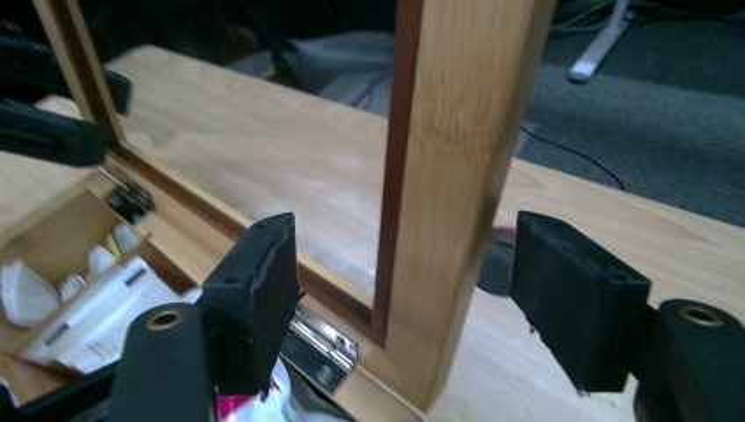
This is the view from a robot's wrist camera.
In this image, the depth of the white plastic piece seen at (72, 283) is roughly 0.212 meters.
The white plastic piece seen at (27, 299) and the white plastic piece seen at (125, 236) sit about 0.051 meters from each other.
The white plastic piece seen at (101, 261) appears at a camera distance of 0.214 meters.
